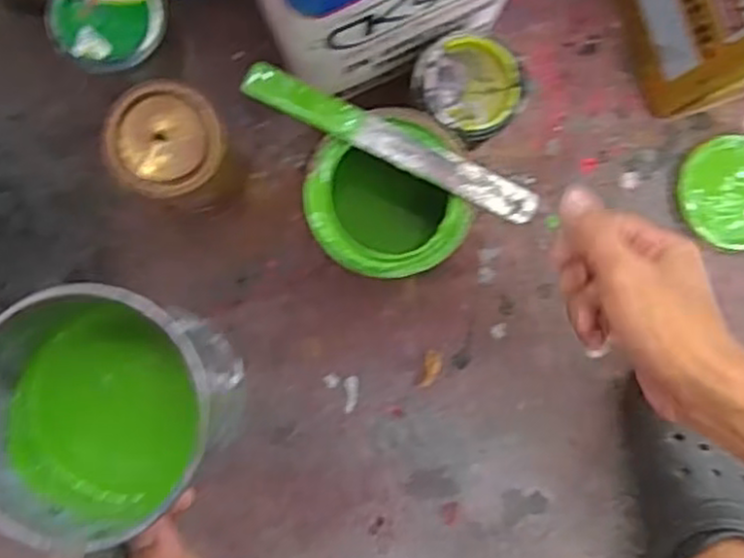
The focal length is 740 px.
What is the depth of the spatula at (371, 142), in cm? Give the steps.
Opposite edges: (247, 73), (536, 212)
True size ≈ 20.4 cm
Apparent size = √((536 − 247)² + (212 − 73)²) = 321 px
Distance from the camera = focal length × true size ÷ apparent size = 740 × 20.4 ÷ 321 = 47.0 cm
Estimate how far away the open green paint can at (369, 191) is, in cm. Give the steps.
Opposite edges: (302, 207), (472, 207)
True size ≈ 12.4 cm
Apparent size = 472 − 302 = 170 px
Distance from the camera = focal length × true size ÷ apparent size = 740 × 12.4 ÷ 170 = 54.0 cm
